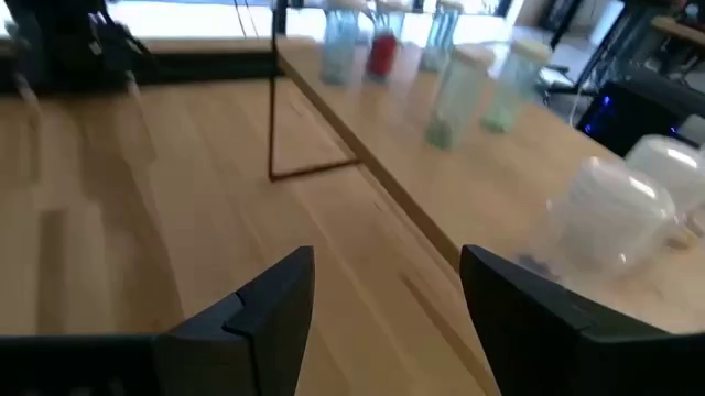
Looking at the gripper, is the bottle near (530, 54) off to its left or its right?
right
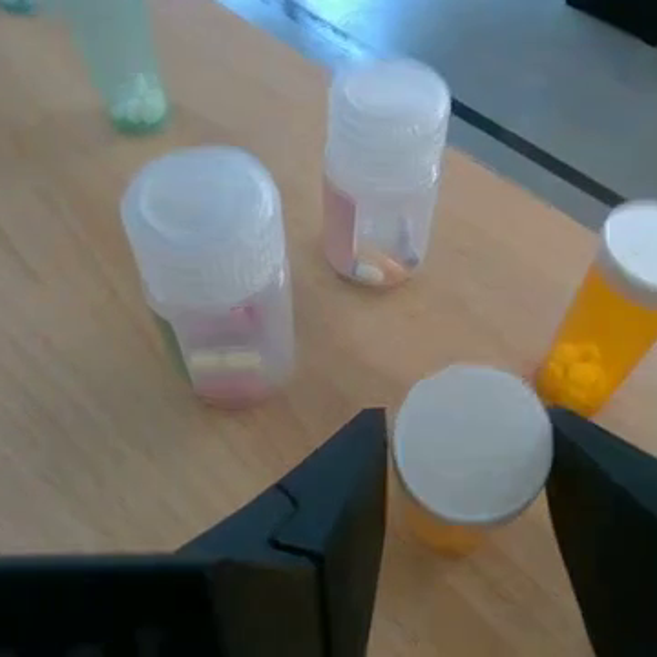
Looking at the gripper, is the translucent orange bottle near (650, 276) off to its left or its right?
right
